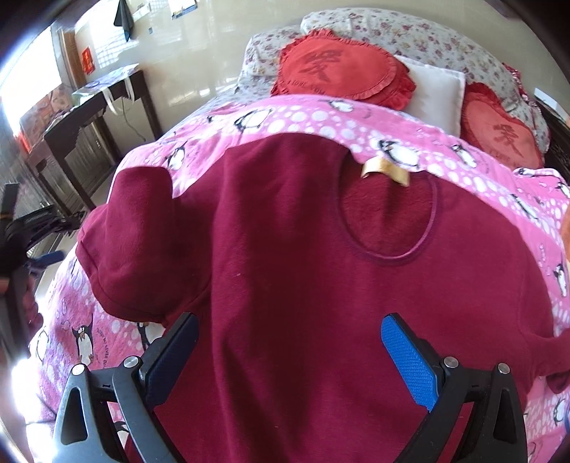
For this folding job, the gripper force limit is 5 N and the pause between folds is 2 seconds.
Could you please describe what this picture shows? A dark red garment is spread out on a pink patterned blanket between two black grippers, with cushions behind it and a dark table in the background.
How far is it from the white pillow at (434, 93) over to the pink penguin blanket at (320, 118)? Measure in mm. Roughly 506 mm
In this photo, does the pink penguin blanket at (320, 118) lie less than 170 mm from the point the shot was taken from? No
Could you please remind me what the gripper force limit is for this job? 5 N.
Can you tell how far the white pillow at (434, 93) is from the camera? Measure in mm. Roughly 392 mm
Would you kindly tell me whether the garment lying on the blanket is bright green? No, the garment is dark red.
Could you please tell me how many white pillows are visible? One white pillow.
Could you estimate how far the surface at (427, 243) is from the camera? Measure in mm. Roughly 149 mm
